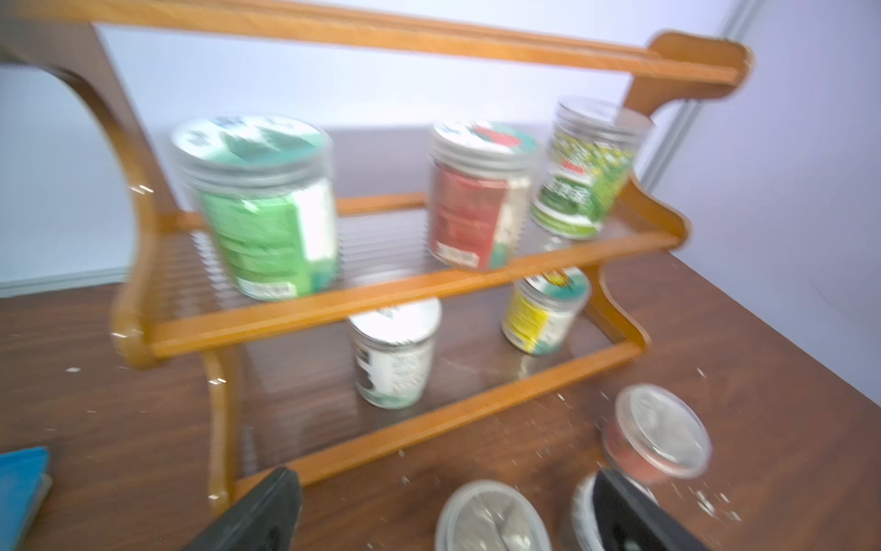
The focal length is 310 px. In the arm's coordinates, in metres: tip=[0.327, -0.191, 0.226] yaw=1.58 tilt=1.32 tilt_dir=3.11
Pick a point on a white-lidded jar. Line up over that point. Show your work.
White-lidded jar: at (393, 334)
Where the gripper would land: below the image
Gap right in the image: about -0.026 m
Gap up in the image: about 0.133 m
Image right, in the arm's axes = (cos(yaw), sin(yaw)) = (cos(1.58), sin(1.58)) = (-0.009, 1.000)
Image up, in the arm's axes = (-sin(yaw), cos(yaw)) = (-1.000, -0.009)
Move = gap right * image right + gap up * image up = -0.026 * (-0.009, 1.000) + 0.133 * (-1.000, -0.009) = (-0.133, -0.027) m
New position = tip + move = (0.327, -0.191) + (-0.133, -0.027) = (0.194, -0.218) m
Distance to move = sqrt((-0.133)^2 + (-0.027)^2) = 0.136 m
Already lined up (within 0.02 m)? 0.136 >= 0.02, so no
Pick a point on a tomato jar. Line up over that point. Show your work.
Tomato jar: at (482, 154)
Where the gripper would land: below the image
Gap right in the image: about 0.023 m
Gap up in the image: about 0.167 m
Image right, in the arm's axes = (cos(yaw), sin(yaw)) = (cos(1.58), sin(1.58)) = (-0.009, 1.000)
Image up, in the arm's axes = (-sin(yaw), cos(yaw)) = (-1.000, -0.009)
Move = gap right * image right + gap up * image up = 0.023 * (-0.009, 1.000) + 0.167 * (-1.000, -0.009) = (-0.167, 0.021) m
New position = tip + move = (0.327, -0.191) + (-0.167, 0.021) = (0.160, -0.170) m
Distance to move = sqrt((-0.167)^2 + 0.021^2) = 0.168 m
Already lined up (within 0.02 m)? 0.168 >= 0.02, so no
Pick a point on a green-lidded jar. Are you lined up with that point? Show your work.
Green-lidded jar: at (255, 165)
Where the gripper would land: below the image
Gap right in the image: about -0.099 m
Gap up in the image: about 0.121 m
Image right, in the arm's axes = (cos(yaw), sin(yaw)) = (cos(1.58), sin(1.58)) = (-0.009, 1.000)
Image up, in the arm's axes = (-sin(yaw), cos(yaw)) = (-1.000, -0.009)
Move = gap right * image right + gap up * image up = -0.099 * (-0.009, 1.000) + 0.121 * (-1.000, -0.009) = (-0.120, -0.100) m
New position = tip + move = (0.327, -0.191) + (-0.120, -0.100) = (0.207, -0.291) m
Distance to move = sqrt((-0.120)^2 + (-0.100)^2) = 0.156 m
Lined up (within 0.02 m)? 0.156 >= 0.02, so no
